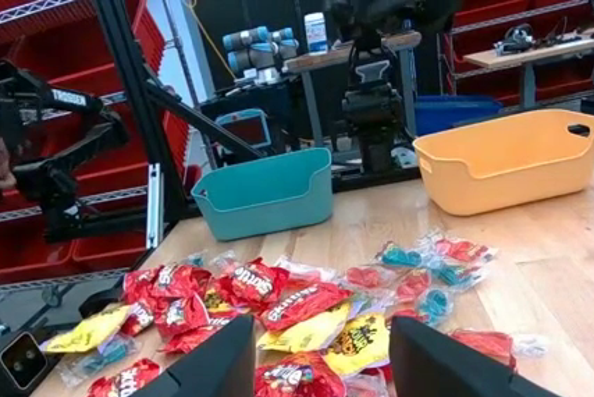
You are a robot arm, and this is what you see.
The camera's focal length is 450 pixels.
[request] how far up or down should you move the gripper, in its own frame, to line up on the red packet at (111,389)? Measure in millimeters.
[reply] 182 mm down
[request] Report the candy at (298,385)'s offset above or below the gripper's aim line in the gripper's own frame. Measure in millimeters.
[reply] 126 mm down
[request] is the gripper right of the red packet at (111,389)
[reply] yes
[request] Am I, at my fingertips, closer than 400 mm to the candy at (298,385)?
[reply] yes
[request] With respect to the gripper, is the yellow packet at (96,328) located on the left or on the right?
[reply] left
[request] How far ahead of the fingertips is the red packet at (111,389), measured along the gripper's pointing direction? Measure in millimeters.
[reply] 216 mm
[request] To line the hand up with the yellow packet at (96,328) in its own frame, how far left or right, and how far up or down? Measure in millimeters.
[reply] 200 mm left, 177 mm down
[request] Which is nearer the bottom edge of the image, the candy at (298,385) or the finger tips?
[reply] the candy at (298,385)
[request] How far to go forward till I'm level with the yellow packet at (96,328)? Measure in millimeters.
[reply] 308 mm
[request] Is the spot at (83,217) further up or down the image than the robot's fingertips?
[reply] up
